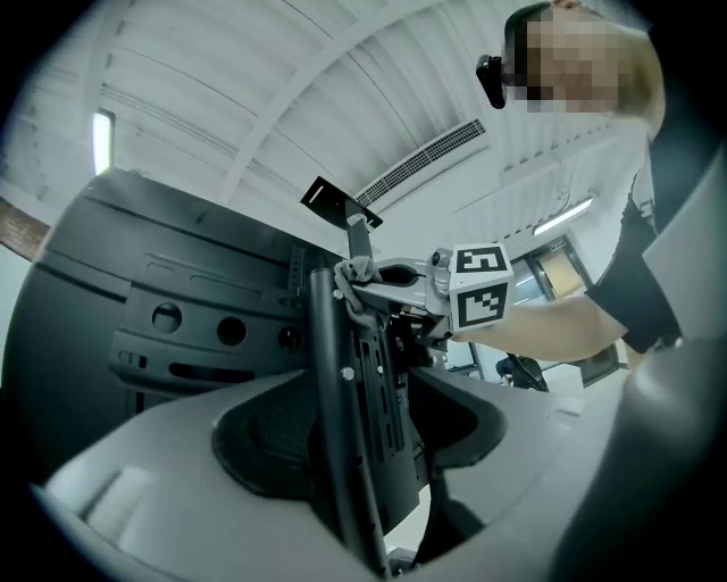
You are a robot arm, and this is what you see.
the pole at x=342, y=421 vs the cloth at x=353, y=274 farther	the cloth
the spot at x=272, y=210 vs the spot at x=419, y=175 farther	the spot at x=272, y=210
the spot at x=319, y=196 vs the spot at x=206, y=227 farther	the spot at x=319, y=196
